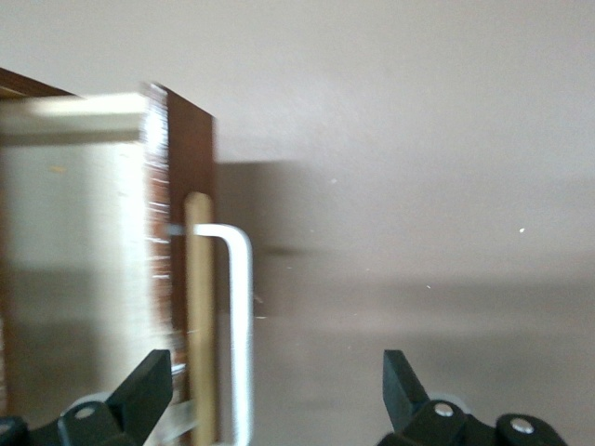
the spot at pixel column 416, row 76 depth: 34.7 cm.
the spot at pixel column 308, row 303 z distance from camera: 38.5 cm.
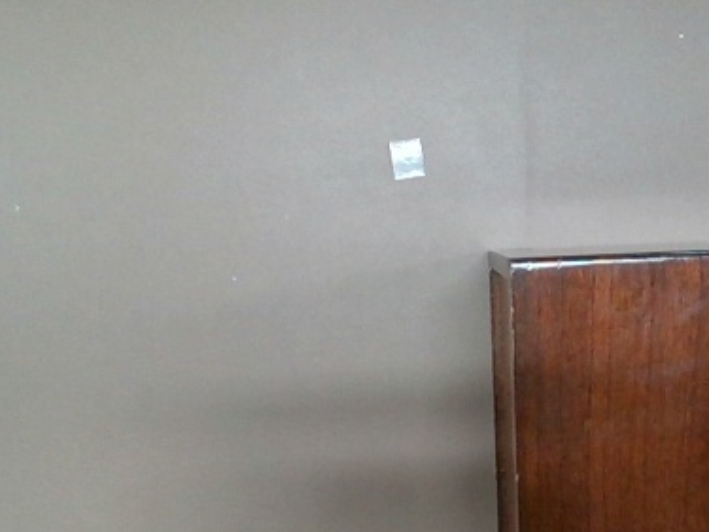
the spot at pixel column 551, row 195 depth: 56.5 cm.
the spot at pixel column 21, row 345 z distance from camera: 61.9 cm.
